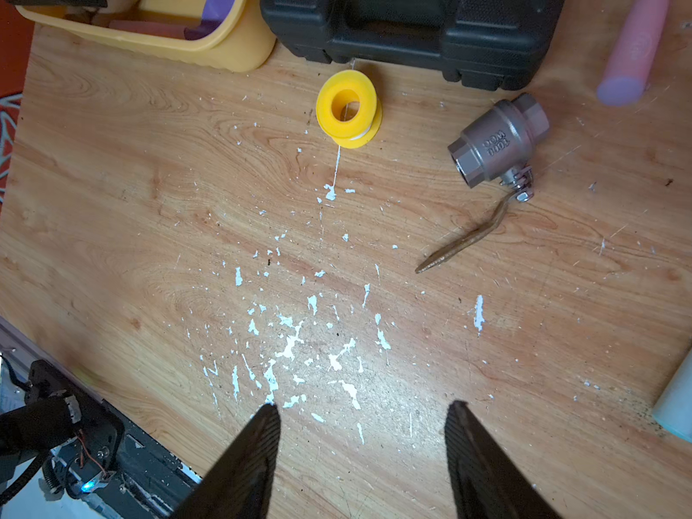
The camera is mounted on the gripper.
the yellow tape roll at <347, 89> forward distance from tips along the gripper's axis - 236 mm
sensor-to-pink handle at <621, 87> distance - 193 mm
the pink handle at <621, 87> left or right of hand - right
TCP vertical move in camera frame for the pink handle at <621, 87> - up
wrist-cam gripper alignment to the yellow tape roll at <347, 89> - 17 mm to the left and 94 mm up
